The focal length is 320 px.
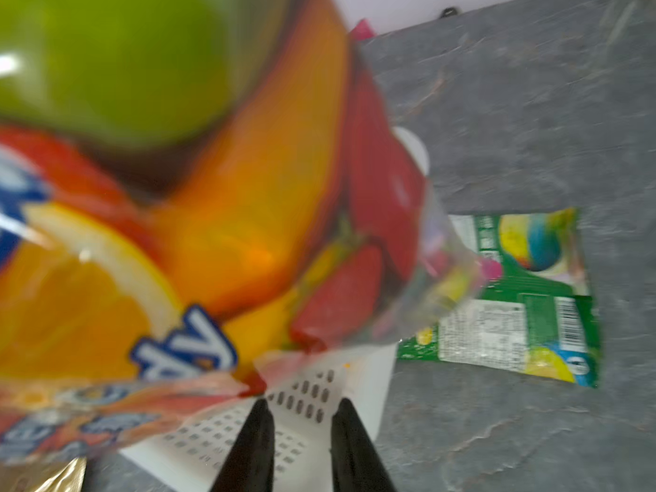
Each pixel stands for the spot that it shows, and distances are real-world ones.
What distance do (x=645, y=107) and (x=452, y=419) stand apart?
1.118ft

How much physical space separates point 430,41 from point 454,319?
35.4cm

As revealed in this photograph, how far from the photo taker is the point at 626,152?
1.068 feet

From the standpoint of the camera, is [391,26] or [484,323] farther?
[391,26]

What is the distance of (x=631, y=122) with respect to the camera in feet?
1.10

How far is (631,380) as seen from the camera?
0.838 ft

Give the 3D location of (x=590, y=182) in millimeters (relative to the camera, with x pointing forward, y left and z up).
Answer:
(320, -243, 56)

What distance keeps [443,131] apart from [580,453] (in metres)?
0.29

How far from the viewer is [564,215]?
29.2cm

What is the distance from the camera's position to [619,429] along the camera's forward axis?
246 millimetres

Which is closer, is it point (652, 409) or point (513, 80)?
point (652, 409)

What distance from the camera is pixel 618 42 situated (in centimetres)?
37.7

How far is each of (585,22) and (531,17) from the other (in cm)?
5.7

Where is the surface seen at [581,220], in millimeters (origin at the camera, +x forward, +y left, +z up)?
(308, -226, 22)

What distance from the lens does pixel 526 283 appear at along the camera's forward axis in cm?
26.6

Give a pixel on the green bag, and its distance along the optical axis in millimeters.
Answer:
[530,296], 262 millimeters

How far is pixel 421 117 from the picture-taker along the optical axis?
0.39 metres

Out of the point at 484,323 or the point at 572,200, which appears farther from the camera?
the point at 572,200
